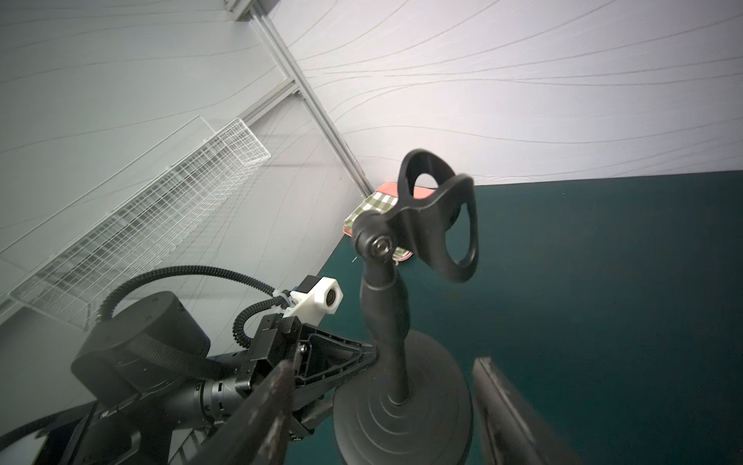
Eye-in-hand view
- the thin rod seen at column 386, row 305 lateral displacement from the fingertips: 0.4 cm to the right.
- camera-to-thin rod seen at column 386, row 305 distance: 13.1 cm.
